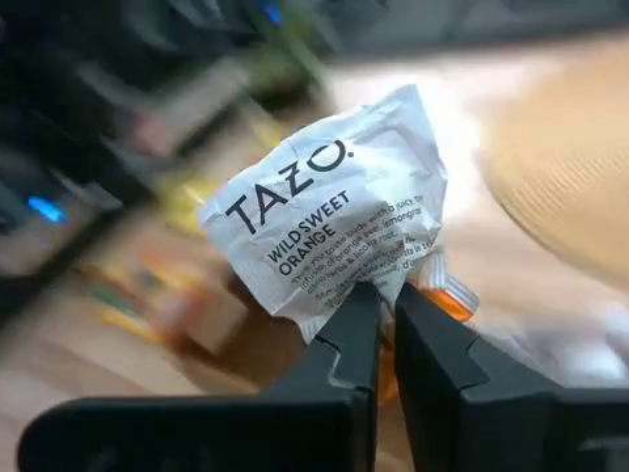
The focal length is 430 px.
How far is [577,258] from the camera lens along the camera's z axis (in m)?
0.269

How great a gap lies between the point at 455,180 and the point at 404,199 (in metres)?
0.294

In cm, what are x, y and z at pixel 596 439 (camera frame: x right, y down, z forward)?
(2.3, 1.7, 3.3)

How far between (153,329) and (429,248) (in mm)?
321

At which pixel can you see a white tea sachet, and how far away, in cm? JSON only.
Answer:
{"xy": [329, 209], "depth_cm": 10.2}

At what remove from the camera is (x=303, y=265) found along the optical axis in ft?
0.353

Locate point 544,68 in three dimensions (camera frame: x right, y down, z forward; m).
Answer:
(0.256, -0.186, 0.450)

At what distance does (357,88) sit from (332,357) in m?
0.564

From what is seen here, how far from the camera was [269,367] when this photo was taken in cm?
29.4

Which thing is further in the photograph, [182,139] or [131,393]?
[182,139]

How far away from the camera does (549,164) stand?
1.113 ft

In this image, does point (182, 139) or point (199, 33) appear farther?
point (182, 139)

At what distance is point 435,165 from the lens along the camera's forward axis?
10.6 cm

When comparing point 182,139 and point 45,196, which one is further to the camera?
point 182,139

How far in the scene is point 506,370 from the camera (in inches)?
2.41

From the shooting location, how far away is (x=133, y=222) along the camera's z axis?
52.6 cm

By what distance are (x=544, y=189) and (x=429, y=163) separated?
0.266 meters

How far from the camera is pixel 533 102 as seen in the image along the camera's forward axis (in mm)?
409
